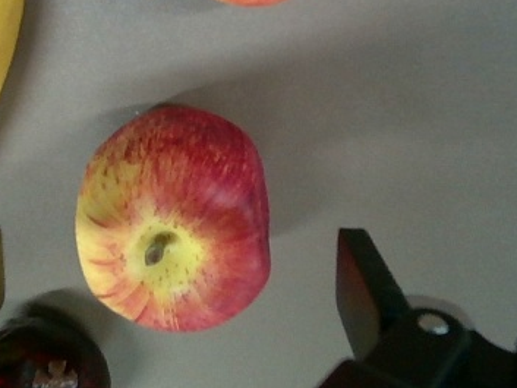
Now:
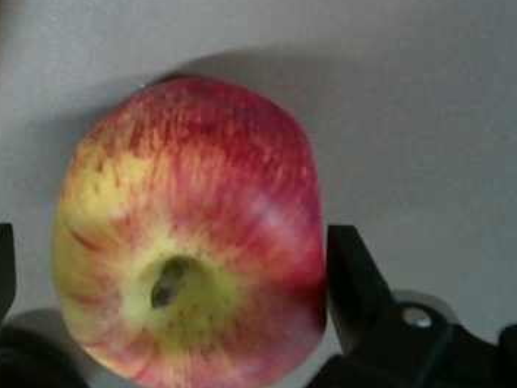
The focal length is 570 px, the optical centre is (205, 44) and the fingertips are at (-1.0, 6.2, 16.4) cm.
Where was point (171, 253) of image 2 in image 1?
[157, 227]
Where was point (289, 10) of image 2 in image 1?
[242, 55]
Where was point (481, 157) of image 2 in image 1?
[395, 164]
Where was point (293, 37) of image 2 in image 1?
[245, 74]
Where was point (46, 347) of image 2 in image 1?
[65, 318]
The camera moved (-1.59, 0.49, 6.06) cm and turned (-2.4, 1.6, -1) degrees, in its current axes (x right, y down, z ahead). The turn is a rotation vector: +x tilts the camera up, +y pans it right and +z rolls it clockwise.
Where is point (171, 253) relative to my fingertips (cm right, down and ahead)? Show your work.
Same point in image 1: (157, 227)
Lens distortion: small
Without the rotation = (157, 227) rotated by (2.4, -1.6, 1) degrees = (139, 200)
Shift in y = 200 - 253 = -53 px
Pixels from centre = 200 - 44 = 156 px
Depth = (focal length * move down - pixels from centre * move ahead) / shift = (570 * 0.49 - 156 * 6.06) / (-53) = (279.3 - 945.36) / (-53) = -666.06 / (-53) = 12.6 cm
Right of the camera = (x - centre x) * depth / focal length = (171 - 205) * 12.6 / 570 = -0.8 cm
Down from the camera = (y - centre y) * depth / focal length = (253 - 44) * 12.6 / 570 = 4.6 cm
Offset = (right, down, depth) - fingertips = (-0.8, 4.6, 12.6) - (-1.0, 6.2, 16.4) = (0.2, -1.6, -3.8) cm
Is that point where the fingertips would close? no
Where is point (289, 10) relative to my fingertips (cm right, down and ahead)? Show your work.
Same point in image 1: (242, 55)
Lens distortion: small
Without the rotation = (242, 55) rotated by (2.4, -1.6, 1) degrees = (226, 32)
Shift in x = 226 - 289 = -63 px
Pixels from centre = 226 - 205 = 21 px
Depth = (focal length * move right - pixels from centre * move ahead) / shift = (570 * (-1.59) - 21 * 6.06) / (-63) = (-906.3 - 127.26) / (-63) = -1033.56 / (-63) = 16.4 cm
Right of the camera = (x - centre x) * depth / focal length = (289 - 205) * 16.4 / 570 = 2.4 cm
Down from the camera = (y - centre y) * depth / focal length = (10 - 44) * 16.4 / 570 = -1.0 cm
Offset = (right, down, depth) - fingertips = (2.4, -1.0, 16.4) - (-1.0, 6.2, 16.4) = (3.4, -7.2, 0.0) cm
Is that point where the fingertips would close? no
